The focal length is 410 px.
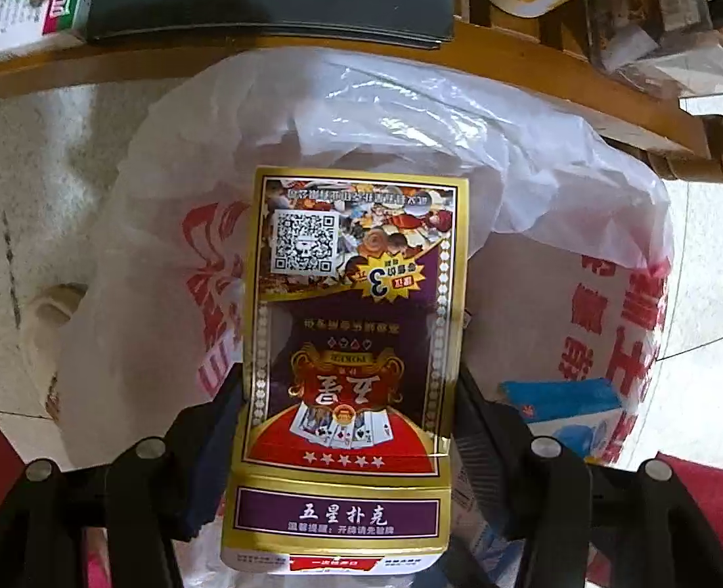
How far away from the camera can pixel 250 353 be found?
10.4 centimetres

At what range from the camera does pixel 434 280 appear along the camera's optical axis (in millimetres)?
105

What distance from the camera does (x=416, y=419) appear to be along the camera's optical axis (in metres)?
0.105

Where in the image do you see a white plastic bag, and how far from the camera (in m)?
(481, 140), 0.107 m

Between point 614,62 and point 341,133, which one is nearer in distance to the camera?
point 341,133

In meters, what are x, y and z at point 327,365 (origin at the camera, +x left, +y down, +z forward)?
(0.009, 0.019, 0.104)

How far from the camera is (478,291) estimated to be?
0.951 ft

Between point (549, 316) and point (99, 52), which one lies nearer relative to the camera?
point (99, 52)

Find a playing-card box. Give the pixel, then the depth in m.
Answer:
[351,344], 0.104 m

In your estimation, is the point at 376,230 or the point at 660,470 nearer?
the point at 660,470

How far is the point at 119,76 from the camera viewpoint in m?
0.151

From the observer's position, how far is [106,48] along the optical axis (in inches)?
4.62

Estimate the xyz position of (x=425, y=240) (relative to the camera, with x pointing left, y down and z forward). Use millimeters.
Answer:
(-17, -14, 104)

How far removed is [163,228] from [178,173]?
2.1 cm

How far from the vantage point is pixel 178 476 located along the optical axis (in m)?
0.070

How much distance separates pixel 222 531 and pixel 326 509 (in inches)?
1.04

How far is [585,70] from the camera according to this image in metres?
0.170

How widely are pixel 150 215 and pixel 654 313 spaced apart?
0.694ft

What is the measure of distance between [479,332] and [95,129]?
359 millimetres
